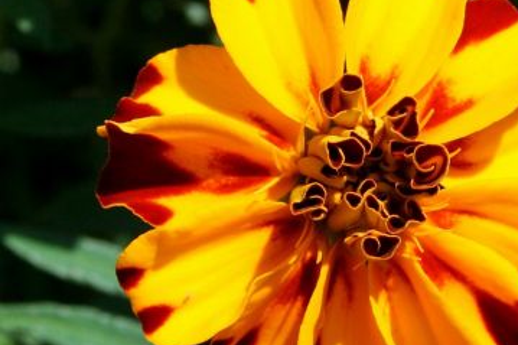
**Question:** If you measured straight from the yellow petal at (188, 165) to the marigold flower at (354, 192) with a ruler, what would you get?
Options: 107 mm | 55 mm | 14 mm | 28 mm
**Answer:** 14 mm

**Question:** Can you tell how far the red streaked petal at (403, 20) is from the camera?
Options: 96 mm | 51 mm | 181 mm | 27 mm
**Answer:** 181 mm

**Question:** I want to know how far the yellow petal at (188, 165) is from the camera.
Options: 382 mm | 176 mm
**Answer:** 176 mm

